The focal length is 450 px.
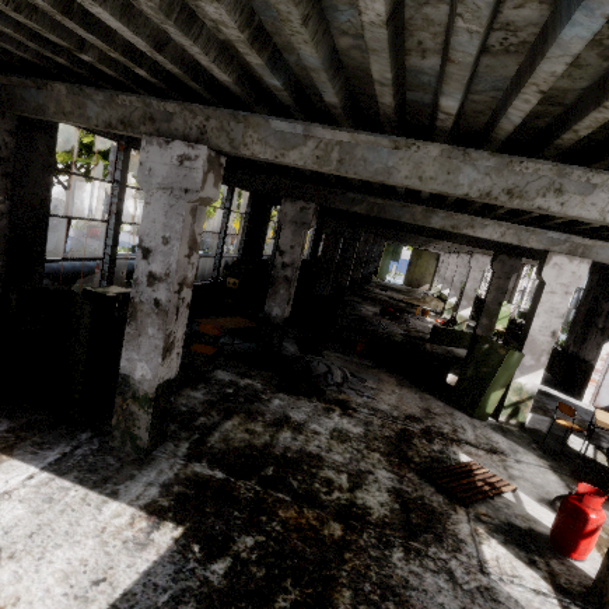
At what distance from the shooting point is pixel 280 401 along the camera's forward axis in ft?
28.3

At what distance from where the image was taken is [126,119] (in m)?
5.27

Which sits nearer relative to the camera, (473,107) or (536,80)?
(536,80)

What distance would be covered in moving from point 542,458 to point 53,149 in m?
10.4

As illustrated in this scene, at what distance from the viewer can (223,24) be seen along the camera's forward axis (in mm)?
3137

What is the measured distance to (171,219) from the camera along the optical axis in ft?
17.0

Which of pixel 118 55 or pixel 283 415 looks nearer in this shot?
pixel 118 55

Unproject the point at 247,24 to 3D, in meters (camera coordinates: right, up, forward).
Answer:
(-0.42, 1.96, 3.23)

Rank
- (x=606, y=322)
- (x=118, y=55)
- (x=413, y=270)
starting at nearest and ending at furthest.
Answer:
(x=118, y=55)
(x=606, y=322)
(x=413, y=270)

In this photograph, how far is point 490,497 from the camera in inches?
266

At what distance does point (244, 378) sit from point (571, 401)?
1064 cm

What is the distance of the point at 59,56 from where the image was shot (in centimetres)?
486

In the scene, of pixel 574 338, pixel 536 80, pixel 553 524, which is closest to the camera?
pixel 536 80

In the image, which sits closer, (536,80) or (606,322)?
(536,80)

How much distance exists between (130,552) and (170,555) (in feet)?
1.21

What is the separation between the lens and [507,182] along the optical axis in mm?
4455

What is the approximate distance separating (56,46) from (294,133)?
2716 millimetres

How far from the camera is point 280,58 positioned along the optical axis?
12.9ft

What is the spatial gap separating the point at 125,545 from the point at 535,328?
30.0 feet

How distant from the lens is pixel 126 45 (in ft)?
14.2

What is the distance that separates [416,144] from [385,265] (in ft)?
142

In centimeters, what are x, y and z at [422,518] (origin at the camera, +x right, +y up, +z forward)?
(152, -281, 583)

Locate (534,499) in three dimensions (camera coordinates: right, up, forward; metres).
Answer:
(3.59, -3.08, 7.13)
